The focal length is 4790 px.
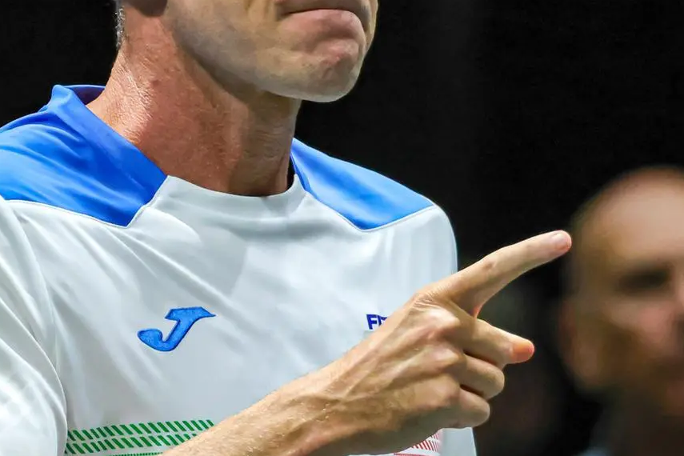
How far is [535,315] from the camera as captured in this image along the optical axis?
1088cm

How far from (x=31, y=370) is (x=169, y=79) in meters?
0.67

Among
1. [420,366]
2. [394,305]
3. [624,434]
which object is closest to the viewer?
[420,366]

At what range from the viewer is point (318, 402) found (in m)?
4.48

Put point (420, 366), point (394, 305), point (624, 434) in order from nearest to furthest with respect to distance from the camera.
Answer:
point (420, 366) → point (394, 305) → point (624, 434)

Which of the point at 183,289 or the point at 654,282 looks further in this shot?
the point at 654,282

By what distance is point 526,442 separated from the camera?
10.5 metres

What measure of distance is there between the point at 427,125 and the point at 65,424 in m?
5.52

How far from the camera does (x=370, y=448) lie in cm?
450

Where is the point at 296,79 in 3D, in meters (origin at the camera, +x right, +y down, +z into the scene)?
(-0.05, -0.16, 5.05)

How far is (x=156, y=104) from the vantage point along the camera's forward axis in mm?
5246

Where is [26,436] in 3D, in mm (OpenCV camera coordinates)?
(-301, 199, 4572)

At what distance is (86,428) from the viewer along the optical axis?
4819mm

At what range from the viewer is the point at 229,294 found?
5.08m

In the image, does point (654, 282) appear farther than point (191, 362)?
Yes

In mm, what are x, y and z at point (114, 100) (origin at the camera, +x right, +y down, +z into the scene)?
(-253, -142, 5330)

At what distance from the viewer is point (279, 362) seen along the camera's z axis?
506 centimetres

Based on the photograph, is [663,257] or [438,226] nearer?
[438,226]

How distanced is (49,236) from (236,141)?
0.44 m

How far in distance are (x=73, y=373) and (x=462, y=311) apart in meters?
0.44

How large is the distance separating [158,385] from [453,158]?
5326 millimetres

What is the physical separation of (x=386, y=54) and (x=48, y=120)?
5015mm

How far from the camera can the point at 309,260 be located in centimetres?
531
